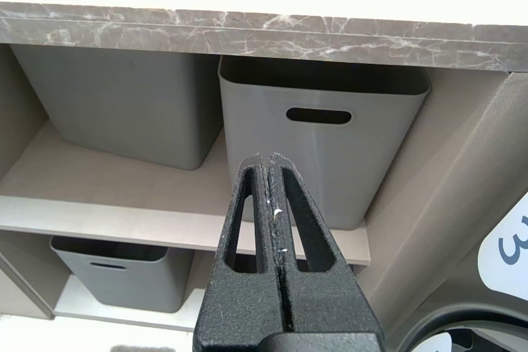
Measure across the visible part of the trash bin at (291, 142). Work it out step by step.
Physical size ~ 23.4 cm
Opposite edges: (226, 138), (397, 149)
Size in the image = sqrt((397 - 226)**2 + (149 - 138)**2) = 171 px
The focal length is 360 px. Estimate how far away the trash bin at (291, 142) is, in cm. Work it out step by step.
Depth = focal length * physical size / size in the image = 360 * 23.4 / 171 = 49.3 cm
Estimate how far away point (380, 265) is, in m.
0.556
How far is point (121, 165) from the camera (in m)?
0.761
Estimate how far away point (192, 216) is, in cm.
67.0
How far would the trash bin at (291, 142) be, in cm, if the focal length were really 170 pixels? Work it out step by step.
Depth = focal length * physical size / size in the image = 170 * 23.4 / 171 = 23.3 cm
